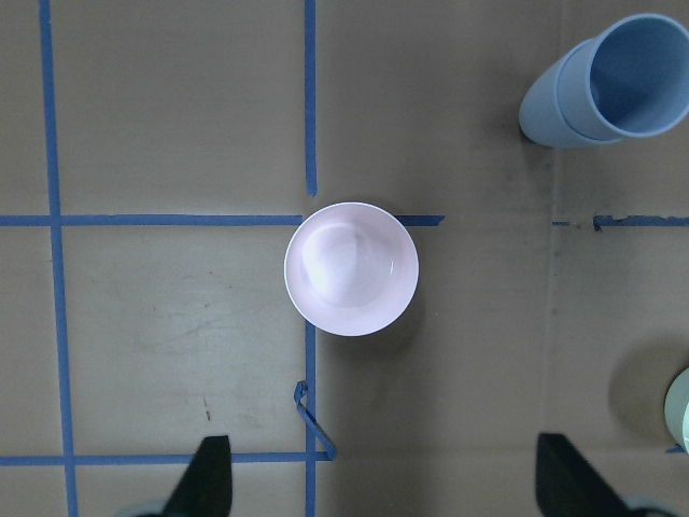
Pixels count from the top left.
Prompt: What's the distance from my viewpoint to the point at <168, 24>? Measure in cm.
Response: 45.2

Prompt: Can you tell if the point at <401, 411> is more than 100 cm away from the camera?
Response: no

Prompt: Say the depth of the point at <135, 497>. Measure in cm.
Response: 50.0

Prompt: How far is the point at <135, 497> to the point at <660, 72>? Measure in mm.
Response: 595

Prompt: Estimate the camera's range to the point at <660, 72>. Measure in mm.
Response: 358

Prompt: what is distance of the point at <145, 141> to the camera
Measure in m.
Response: 0.462

